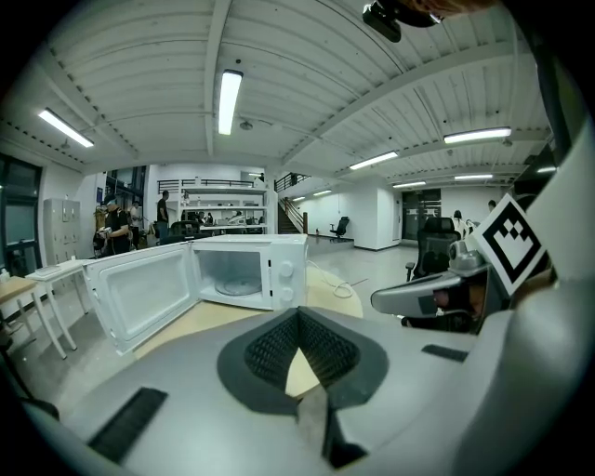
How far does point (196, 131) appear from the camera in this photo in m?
1.948

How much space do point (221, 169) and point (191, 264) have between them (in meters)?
5.439

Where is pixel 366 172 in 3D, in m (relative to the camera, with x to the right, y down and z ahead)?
(2.414, -2.224, 4.299)

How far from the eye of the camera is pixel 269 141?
275.8cm

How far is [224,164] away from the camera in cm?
315.5

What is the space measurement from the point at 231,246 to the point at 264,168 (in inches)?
146.67

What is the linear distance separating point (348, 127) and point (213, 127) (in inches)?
99.80

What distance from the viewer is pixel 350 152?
3111mm

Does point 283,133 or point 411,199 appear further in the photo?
point 411,199

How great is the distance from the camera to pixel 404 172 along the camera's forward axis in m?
3.935

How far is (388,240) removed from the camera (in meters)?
5.037

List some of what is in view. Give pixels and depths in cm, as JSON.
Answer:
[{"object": "microwave", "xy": [246, 271], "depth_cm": 72.0}]

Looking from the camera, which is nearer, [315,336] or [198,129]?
[315,336]

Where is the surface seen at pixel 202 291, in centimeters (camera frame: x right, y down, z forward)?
(-38.5, 22.3, 48.6)

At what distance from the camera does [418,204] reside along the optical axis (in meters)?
4.744

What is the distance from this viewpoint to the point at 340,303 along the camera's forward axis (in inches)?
20.01

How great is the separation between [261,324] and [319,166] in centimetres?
481.5

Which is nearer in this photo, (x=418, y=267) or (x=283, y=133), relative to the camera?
(x=418, y=267)
